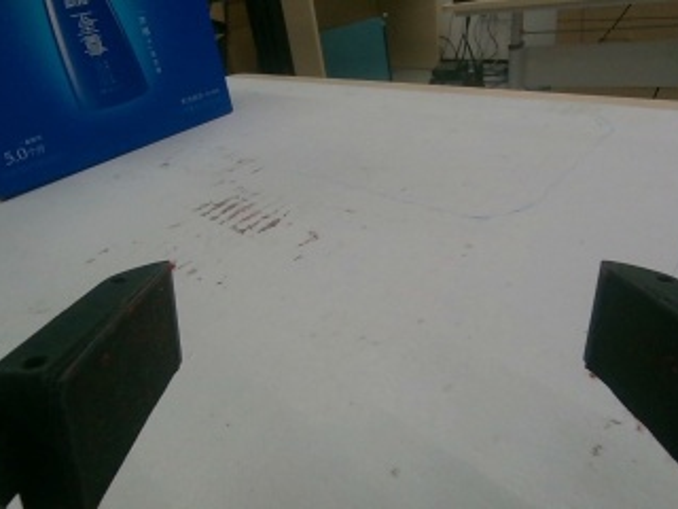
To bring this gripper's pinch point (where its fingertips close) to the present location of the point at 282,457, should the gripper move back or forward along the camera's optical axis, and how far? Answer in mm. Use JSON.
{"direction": "forward", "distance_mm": 57}

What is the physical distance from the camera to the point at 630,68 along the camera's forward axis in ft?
5.58

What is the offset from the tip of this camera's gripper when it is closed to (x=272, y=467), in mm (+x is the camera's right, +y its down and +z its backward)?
(-33, 71, -55)

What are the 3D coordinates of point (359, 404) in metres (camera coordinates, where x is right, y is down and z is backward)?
(0.008, 0.060, -0.185)

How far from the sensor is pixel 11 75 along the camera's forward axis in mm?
426

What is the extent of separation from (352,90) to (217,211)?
0.34 m

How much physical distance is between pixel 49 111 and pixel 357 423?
1.490 ft

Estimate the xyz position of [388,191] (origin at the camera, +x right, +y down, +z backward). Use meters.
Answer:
(0.037, -0.046, -0.341)

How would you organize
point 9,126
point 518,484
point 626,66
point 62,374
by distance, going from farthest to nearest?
point 626,66
point 9,126
point 518,484
point 62,374

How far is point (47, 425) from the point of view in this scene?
6.1 centimetres

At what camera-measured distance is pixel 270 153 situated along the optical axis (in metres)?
0.46

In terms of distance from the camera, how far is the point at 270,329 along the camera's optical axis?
0.23m

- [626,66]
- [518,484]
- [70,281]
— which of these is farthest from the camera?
[626,66]

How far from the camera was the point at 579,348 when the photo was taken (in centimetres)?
19.0

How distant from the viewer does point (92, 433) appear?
0.07 m

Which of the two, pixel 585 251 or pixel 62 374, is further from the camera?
pixel 585 251

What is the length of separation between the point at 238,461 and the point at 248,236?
17.0 cm

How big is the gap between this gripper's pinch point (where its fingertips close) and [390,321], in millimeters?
114

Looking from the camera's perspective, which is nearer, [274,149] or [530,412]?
[530,412]

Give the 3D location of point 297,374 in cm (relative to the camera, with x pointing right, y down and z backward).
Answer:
(-1.8, 5.3, -20.3)

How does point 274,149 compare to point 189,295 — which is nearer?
point 189,295

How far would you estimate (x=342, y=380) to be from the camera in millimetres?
196

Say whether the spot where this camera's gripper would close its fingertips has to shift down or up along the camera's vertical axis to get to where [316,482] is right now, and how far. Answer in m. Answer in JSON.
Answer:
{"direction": "down", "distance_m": 0.073}

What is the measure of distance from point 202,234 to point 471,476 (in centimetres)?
24.2

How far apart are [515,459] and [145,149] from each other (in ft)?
1.65

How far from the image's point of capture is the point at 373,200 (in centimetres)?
33.3

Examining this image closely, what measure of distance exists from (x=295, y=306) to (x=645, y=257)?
0.18 m
